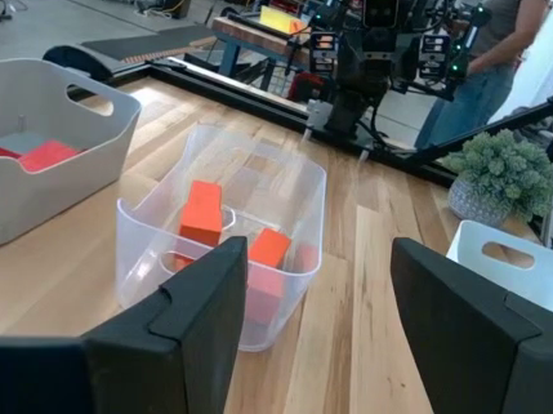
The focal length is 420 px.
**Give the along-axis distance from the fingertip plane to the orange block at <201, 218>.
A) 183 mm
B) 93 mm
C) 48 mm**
A

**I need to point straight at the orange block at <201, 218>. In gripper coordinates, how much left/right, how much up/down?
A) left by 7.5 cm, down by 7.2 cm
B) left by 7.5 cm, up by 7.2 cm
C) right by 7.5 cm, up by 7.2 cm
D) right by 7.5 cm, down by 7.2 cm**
A

